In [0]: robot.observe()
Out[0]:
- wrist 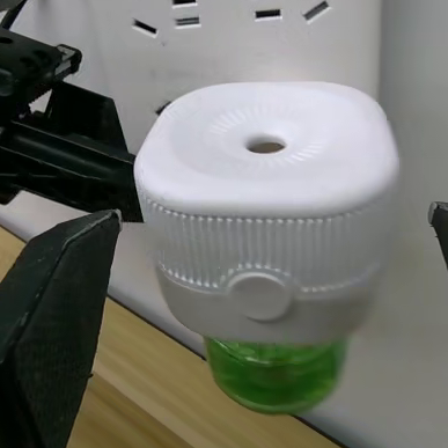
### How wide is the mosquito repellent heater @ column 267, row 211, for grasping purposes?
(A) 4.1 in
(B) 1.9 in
(B)

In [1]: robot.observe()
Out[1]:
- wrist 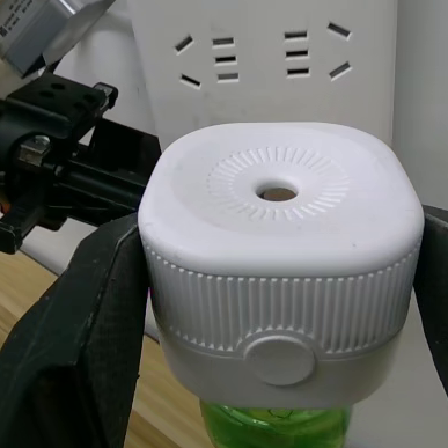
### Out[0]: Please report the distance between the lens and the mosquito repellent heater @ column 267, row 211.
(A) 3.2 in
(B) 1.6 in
(A)

